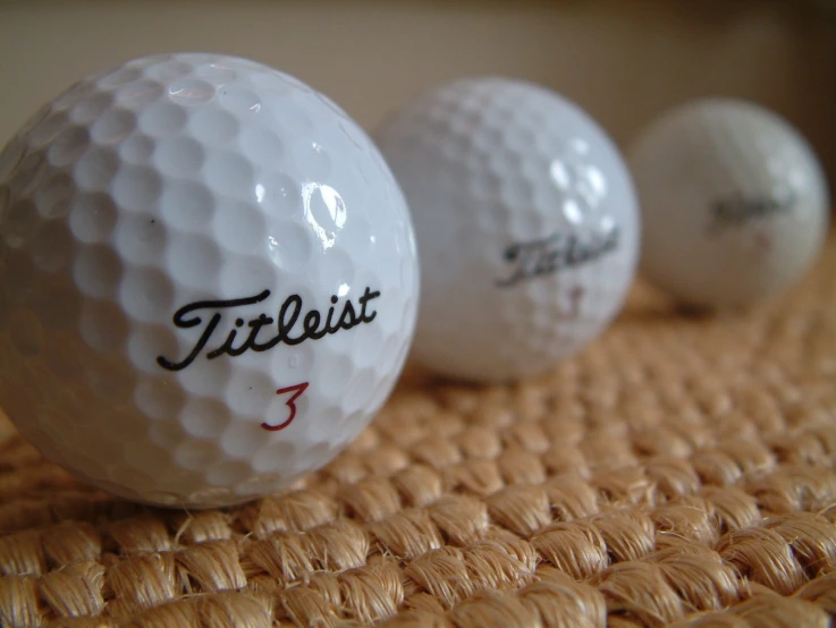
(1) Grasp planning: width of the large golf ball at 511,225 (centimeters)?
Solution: 4.5 centimeters
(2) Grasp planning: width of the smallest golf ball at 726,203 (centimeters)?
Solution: 3.9 centimeters
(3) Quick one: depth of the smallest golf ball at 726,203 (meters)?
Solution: 0.187 meters
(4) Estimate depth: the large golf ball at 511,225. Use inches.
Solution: 5.8 inches
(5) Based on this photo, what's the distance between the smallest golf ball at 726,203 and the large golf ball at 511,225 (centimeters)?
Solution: 5.9 centimeters
